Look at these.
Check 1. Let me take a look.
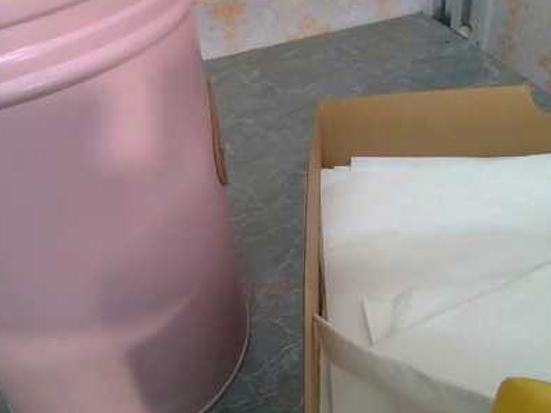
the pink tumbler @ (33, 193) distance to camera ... 11.8 cm
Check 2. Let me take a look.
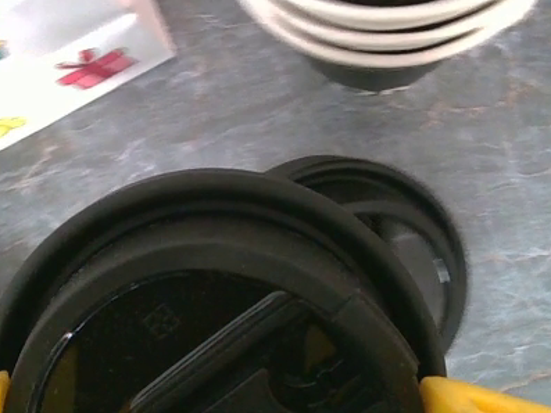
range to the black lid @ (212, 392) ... 8.6 cm
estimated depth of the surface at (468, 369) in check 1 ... 17.1 cm
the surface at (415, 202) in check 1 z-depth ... 24.4 cm
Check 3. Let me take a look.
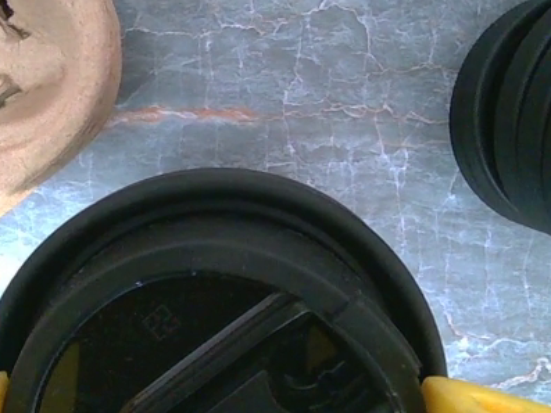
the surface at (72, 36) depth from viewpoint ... 13.3 cm
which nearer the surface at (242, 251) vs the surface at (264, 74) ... the surface at (242, 251)
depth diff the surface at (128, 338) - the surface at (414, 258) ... -13.4 cm
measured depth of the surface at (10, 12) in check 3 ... 16.6 cm
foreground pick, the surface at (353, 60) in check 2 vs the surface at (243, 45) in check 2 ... the surface at (353, 60) in check 2
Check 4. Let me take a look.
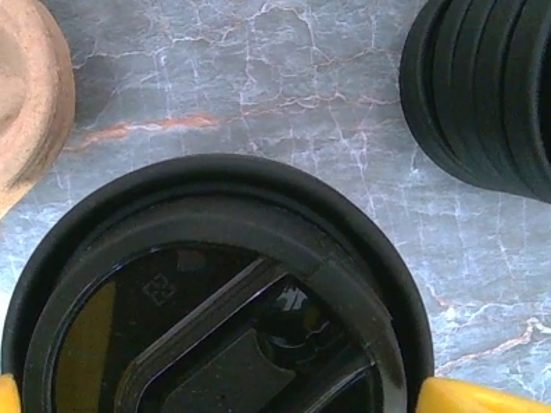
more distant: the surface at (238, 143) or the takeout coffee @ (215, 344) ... the surface at (238, 143)
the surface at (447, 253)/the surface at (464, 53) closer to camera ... the surface at (464, 53)
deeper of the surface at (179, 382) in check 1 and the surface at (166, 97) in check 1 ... the surface at (179, 382) in check 1
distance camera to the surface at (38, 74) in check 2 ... 21.3 cm
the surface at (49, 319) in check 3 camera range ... 8.0 cm
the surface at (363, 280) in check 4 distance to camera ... 10.0 cm
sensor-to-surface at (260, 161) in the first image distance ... 32.1 cm
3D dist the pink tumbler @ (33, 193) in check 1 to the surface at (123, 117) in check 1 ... 2.7 cm
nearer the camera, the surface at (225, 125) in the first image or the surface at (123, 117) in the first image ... the surface at (123, 117) in the first image
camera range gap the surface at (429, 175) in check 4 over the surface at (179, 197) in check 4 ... 12.0 cm
